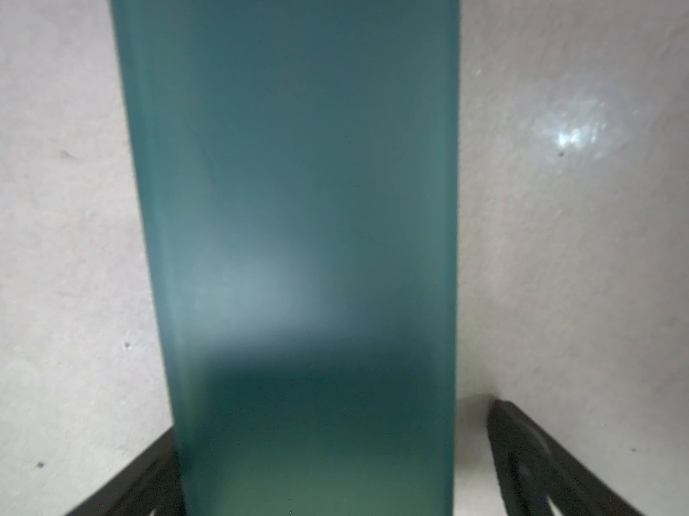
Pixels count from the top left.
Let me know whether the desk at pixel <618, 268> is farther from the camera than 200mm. Nope
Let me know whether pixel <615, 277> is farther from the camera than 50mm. Yep
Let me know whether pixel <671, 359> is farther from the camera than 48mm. Yep
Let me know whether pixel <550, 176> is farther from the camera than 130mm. Nope
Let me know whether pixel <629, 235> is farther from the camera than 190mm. Nope
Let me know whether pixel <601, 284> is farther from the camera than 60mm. Yep
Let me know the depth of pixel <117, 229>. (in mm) About 92mm from the camera.
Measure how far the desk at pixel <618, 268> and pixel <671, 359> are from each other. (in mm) 36mm or so.
